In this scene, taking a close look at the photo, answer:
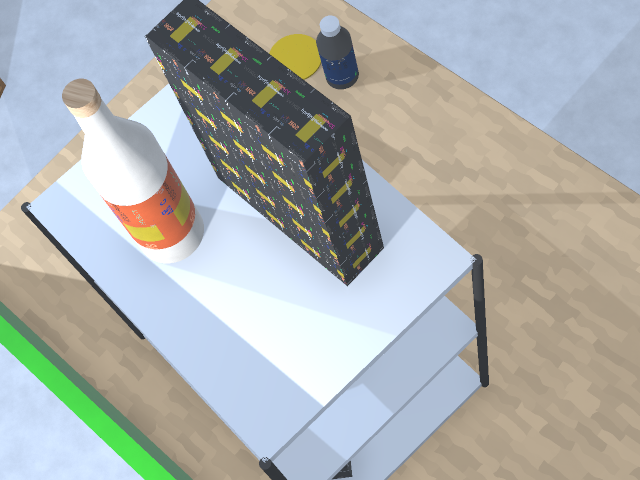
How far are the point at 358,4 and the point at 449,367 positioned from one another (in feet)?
5.074

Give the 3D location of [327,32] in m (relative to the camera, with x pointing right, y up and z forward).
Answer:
(0.011, 0.313, 1.719)

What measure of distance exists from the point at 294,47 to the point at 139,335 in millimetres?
547

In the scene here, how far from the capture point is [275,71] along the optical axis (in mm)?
987

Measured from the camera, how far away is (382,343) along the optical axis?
117.8cm

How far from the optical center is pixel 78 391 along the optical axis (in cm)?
112.5

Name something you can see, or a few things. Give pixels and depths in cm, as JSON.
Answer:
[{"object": "coaster", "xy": [297, 54], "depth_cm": 188.1}]

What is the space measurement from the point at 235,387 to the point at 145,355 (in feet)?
1.833

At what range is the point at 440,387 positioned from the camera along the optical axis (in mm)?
1611

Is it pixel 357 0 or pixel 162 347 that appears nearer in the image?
pixel 162 347

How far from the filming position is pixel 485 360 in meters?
1.503

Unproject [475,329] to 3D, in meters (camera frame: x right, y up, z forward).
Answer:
(0.192, -0.110, 1.403)

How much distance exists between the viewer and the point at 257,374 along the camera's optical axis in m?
1.185

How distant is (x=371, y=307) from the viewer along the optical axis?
1.195 m

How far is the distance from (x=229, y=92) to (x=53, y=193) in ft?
1.322

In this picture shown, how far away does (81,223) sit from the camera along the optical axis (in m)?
1.288

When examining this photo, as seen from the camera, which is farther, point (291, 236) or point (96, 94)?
point (291, 236)
